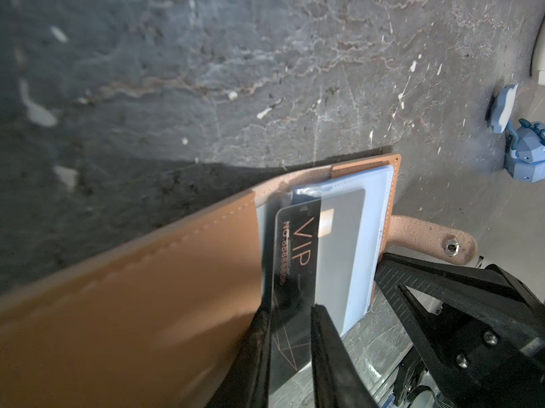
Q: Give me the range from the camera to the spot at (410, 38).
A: about 4.4 inches
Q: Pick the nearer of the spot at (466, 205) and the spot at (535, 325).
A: the spot at (535, 325)
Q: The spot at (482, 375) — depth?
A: about 4.8 inches
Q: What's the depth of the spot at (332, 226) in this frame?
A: about 3.9 inches
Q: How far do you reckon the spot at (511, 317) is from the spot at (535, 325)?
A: about 0.4 inches
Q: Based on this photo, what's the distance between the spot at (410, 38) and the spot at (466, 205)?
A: about 10.3 inches
